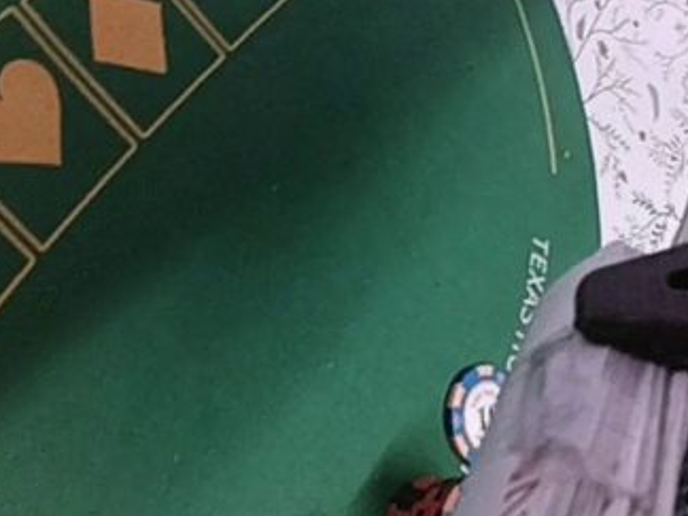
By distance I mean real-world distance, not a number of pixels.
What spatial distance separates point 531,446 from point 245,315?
14.0 cm

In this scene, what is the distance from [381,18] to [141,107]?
113 mm

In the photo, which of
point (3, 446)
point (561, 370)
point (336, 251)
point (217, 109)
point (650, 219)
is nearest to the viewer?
point (561, 370)

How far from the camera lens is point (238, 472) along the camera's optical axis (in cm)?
20.3

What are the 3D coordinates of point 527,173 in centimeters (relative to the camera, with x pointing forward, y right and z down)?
(31.4, 8.2, -3.8)

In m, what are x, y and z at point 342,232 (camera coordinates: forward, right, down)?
(0.243, 0.000, -0.009)

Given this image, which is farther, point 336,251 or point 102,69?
point 336,251

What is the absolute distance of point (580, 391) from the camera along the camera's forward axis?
91mm

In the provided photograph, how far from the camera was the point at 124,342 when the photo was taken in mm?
190

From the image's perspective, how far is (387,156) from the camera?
26.2cm

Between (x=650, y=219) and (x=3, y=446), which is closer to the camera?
(x=3, y=446)

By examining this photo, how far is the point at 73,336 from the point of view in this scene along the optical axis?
0.594 ft

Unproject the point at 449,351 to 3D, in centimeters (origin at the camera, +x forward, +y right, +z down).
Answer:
(26.4, 3.8, 3.5)

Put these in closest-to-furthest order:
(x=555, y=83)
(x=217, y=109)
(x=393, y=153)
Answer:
(x=217, y=109) → (x=393, y=153) → (x=555, y=83)

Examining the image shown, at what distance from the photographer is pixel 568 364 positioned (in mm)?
99

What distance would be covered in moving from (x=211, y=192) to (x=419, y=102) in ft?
0.334

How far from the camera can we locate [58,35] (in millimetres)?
190

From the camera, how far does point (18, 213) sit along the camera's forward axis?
0.581 feet

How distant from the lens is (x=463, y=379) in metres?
0.262

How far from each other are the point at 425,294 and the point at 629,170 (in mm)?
185

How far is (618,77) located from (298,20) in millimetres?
232

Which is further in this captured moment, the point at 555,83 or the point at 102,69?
the point at 555,83
